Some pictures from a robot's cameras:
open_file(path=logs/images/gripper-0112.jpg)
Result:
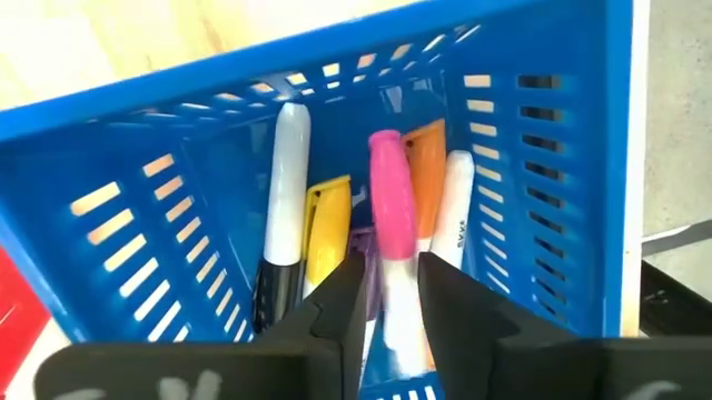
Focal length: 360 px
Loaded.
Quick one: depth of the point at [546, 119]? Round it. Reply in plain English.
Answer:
Depth: 3 inches.
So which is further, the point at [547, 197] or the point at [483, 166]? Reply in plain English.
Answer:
Looks like the point at [483, 166].
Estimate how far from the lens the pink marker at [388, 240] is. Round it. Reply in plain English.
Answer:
4 inches, roughly.
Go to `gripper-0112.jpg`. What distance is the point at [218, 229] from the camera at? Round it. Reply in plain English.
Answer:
It's 5 inches away.
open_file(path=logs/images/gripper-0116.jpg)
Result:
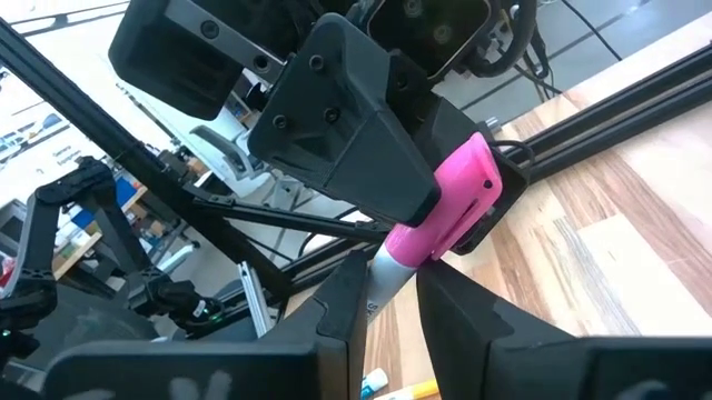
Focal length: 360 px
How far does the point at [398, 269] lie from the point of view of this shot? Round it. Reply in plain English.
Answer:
That's 4 inches.
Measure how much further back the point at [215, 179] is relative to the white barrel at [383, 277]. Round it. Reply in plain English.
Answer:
The gap is 166 inches.
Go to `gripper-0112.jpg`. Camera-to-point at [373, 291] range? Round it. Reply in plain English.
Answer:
The camera is 5 inches from the point at [373, 291].
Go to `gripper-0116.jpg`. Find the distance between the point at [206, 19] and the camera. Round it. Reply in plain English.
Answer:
It's 5 inches away.
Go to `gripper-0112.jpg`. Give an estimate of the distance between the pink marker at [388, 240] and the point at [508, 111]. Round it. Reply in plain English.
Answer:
Around 2 inches, point to point.
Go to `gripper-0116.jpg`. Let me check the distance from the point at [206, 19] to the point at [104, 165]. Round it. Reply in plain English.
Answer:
Straight line: 28 inches.
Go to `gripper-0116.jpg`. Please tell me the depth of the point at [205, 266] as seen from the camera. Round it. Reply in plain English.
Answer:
Approximately 128 inches.
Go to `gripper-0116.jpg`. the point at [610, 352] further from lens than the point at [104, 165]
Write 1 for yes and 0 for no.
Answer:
0
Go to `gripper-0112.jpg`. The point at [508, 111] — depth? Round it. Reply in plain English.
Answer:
Roughly 4 inches from the viewpoint.
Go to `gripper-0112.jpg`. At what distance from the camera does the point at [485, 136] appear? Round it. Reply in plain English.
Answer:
It's 4 inches away.
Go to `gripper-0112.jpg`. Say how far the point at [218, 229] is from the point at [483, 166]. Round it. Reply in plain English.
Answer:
Looks like 4 inches.
